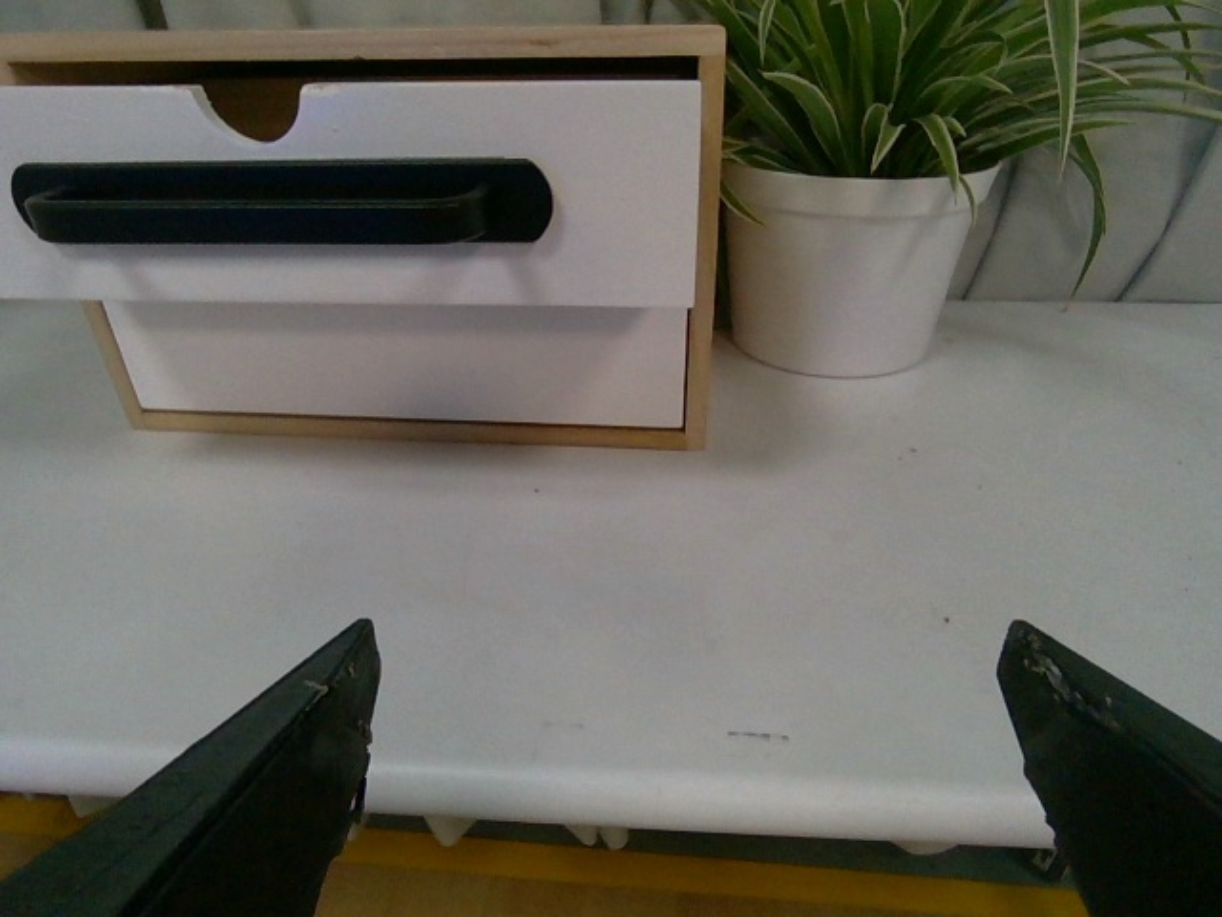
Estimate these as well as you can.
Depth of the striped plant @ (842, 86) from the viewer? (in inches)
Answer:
17.6 inches
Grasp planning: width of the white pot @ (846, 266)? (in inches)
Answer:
5.7 inches
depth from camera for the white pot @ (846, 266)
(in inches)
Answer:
18.4 inches
